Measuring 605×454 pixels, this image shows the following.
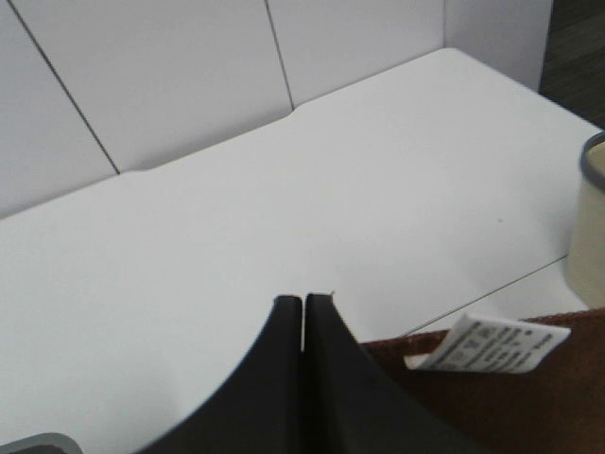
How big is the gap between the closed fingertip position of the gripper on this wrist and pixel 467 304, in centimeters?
55.9

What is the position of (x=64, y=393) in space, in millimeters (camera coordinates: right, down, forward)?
(-324, 257, 647)

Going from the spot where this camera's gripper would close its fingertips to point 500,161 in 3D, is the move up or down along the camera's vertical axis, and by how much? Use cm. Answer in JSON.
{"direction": "up", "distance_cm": 10.9}

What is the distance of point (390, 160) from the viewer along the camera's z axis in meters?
0.865

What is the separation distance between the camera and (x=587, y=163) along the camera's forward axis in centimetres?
48.1

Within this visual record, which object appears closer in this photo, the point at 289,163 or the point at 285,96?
the point at 289,163

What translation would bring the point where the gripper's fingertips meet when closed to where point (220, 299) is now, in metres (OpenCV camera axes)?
(-0.121, 0.110, 0.588)

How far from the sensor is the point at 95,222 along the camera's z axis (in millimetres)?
901

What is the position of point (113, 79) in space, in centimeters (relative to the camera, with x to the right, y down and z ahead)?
(-35.1, -23.8, 88.4)

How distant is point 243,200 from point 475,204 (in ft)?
1.321

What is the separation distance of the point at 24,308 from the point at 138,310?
0.211m

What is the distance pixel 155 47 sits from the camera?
2.887ft

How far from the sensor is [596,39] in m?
2.347

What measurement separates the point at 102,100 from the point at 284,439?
3.104ft

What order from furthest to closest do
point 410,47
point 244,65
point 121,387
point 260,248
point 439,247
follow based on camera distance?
1. point 410,47
2. point 244,65
3. point 260,248
4. point 439,247
5. point 121,387

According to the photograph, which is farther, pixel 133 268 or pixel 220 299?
pixel 133 268

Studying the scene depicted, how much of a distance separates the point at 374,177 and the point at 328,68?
33.6 centimetres

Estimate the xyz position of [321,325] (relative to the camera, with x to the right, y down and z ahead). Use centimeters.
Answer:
(0.4, 2.5, 9.8)

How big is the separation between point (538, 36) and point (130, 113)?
3.629ft

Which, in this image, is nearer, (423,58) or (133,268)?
(133,268)

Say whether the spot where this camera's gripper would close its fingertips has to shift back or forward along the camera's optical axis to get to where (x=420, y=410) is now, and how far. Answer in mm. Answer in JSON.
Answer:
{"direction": "back", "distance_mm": 51}

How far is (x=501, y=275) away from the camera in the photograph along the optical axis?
2.115 ft

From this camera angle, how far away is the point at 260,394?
0.243 feet

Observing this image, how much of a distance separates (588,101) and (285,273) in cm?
188.4

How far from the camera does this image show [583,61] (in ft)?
7.318

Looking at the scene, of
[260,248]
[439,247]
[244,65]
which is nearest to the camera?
[439,247]

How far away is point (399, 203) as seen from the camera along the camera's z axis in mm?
781
